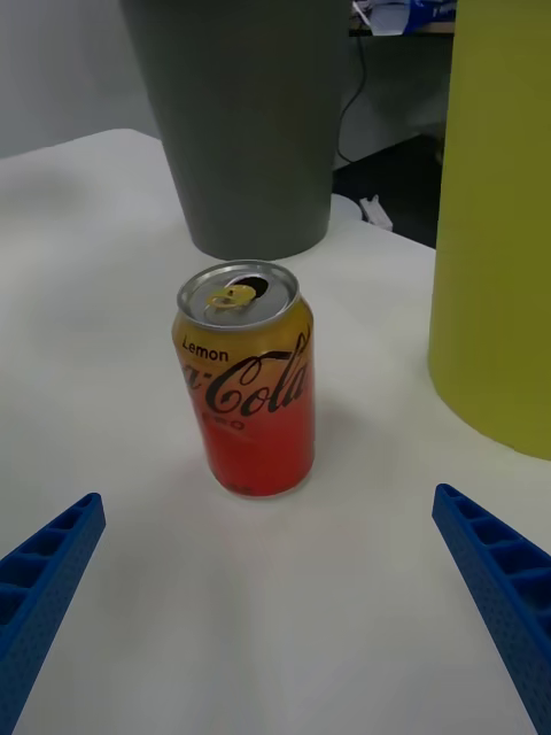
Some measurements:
| can position in the image | (246, 380) |
